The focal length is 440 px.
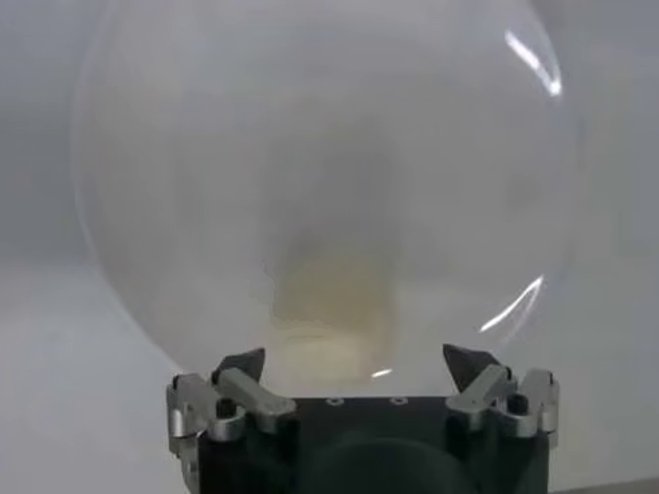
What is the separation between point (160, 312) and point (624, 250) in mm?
353

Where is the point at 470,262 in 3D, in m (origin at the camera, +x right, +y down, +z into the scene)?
(0.101, 0.011, 0.316)

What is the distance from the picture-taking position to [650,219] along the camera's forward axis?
1.159ft

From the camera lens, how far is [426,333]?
12.34 inches

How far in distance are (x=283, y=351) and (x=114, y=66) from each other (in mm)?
193

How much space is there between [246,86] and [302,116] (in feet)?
0.12

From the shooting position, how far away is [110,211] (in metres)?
0.26

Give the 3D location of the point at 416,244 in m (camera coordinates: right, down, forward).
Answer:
(0.060, -0.001, 0.306)

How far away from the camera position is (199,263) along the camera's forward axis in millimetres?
275

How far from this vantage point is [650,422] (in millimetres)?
378

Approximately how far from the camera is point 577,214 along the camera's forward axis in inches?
13.20

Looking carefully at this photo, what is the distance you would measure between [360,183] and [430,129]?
6.1cm

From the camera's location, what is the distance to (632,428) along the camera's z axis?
0.37m

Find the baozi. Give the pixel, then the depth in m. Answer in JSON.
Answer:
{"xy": [330, 302], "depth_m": 0.295}

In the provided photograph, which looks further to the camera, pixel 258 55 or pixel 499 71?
pixel 499 71

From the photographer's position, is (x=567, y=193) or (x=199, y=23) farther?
(x=567, y=193)

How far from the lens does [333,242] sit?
292mm
